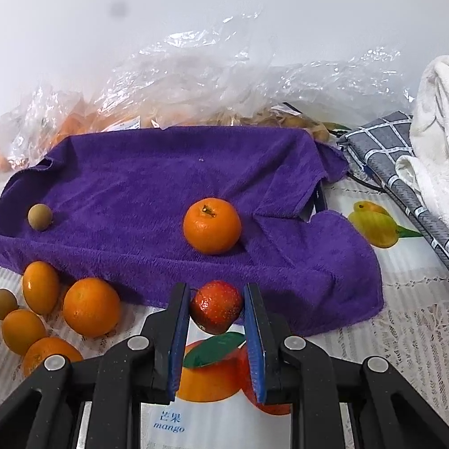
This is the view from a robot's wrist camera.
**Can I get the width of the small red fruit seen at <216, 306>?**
2.0 centimetres

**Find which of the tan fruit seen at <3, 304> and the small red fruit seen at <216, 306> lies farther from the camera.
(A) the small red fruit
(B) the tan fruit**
B

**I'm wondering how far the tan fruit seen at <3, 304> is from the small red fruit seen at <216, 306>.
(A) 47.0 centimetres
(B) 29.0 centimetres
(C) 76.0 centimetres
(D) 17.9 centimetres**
D

